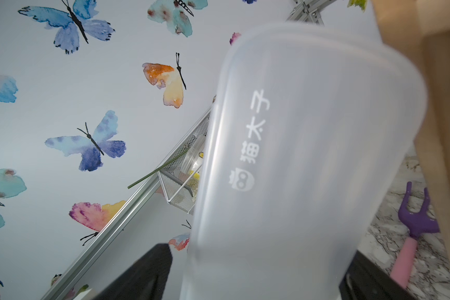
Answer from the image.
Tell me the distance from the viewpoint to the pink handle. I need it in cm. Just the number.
32
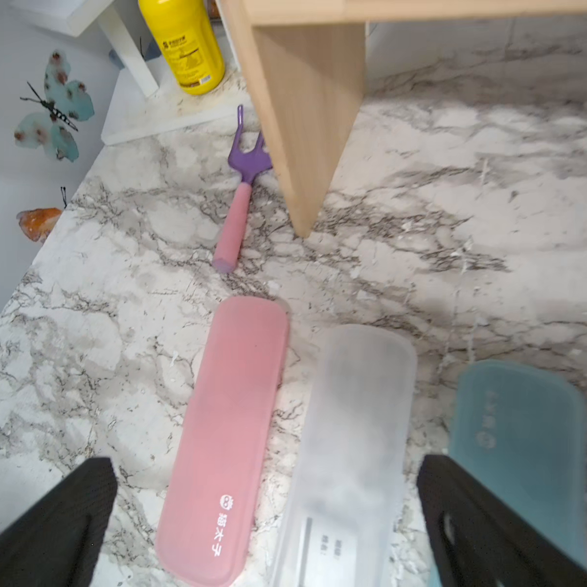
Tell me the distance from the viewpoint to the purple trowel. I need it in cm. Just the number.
40
